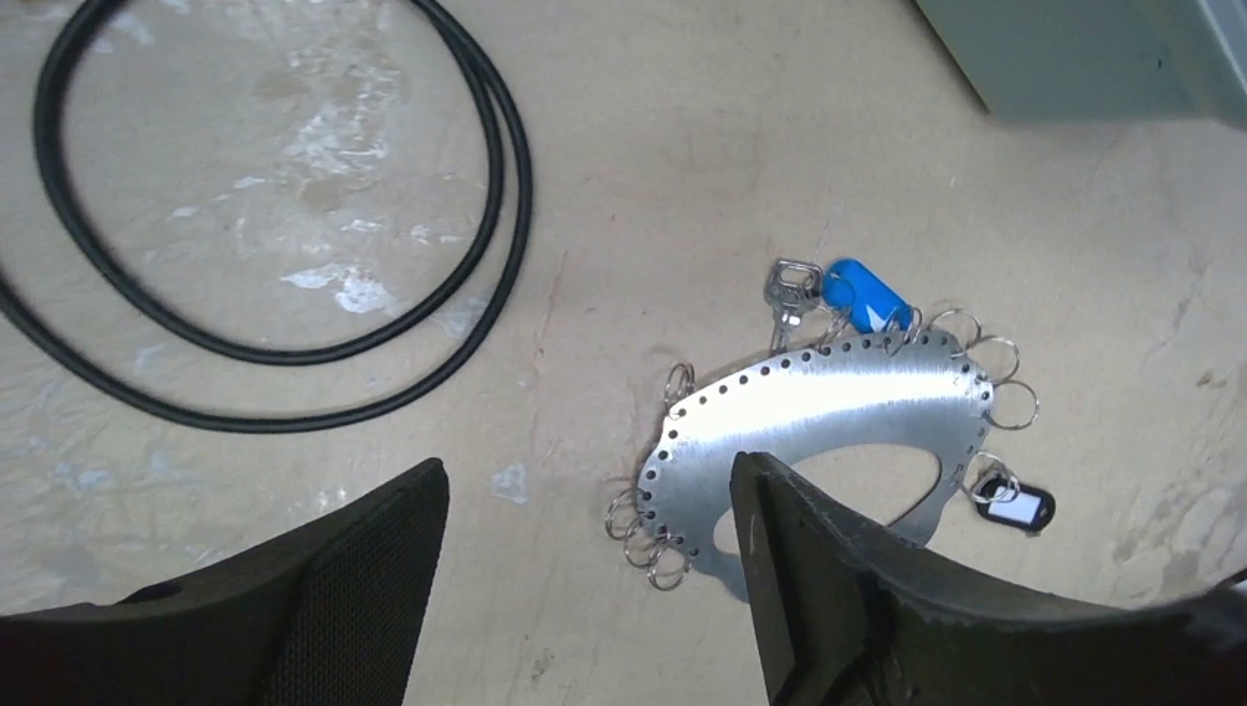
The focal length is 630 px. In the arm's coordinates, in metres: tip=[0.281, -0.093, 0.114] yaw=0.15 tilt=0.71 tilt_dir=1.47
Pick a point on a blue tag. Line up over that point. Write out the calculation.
Blue tag: pixel (859, 294)
Where the gripper would land: (555, 379)
Offset right in the image ≈ 0.128 m
Offset up in the image ≈ 0.032 m
Image right, in the arm's axes = (cos(yaw), sin(yaw)) = (cos(0.15), sin(0.15)) = (0.989, 0.149)
Image up, in the arm's axes = (-sin(yaw), cos(yaw)) = (-0.149, 0.989)
Move = offset right × image right + offset up × image up = 0.128 × (0.989, 0.149) + 0.032 × (-0.149, 0.989) = (0.122, 0.051) m
Goal = tip + move = (0.281, -0.093) + (0.122, 0.051) = (0.403, -0.042) m
Distance to move = √(0.122² + 0.051²) = 0.132 m
Lined up to begin with (within 0.02 m)? 0.132 ≥ 0.02, so no
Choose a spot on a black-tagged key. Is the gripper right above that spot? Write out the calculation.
Black-tagged key: pixel (1028, 511)
Where the gripper would land: (555, 379)
Offset right in the image ≈ 0.232 m
Offset up in the image ≈ -0.076 m
Image right, in the arm's axes = (cos(yaw), sin(yaw)) = (cos(0.15), sin(0.15)) = (0.989, 0.149)
Image up, in the arm's axes = (-sin(yaw), cos(yaw)) = (-0.149, 0.989)
Move = offset right × image right + offset up × image up = 0.232 × (0.989, 0.149) + (-0.076) × (-0.149, 0.989) = (0.241, -0.041) m
Goal = tip + move = (0.281, -0.093) + (0.241, -0.041) = (0.522, -0.134) m
Distance to move = √(0.241² + (-0.041)²) = 0.244 m
Lined up (within 0.02 m)? 0.244 ≥ 0.02, so no
